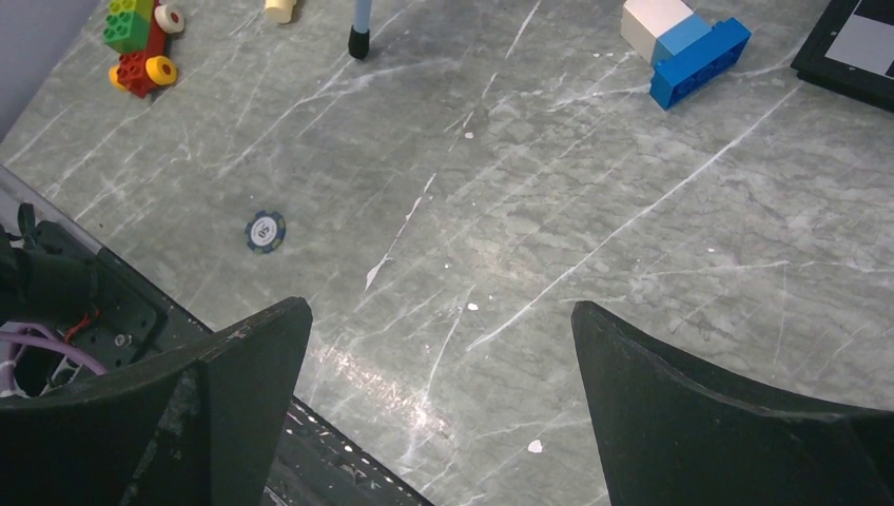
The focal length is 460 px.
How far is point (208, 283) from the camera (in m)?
0.412
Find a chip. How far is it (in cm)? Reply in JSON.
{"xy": [265, 229], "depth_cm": 40.8}
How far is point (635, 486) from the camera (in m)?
0.097
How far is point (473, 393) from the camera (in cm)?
33.1
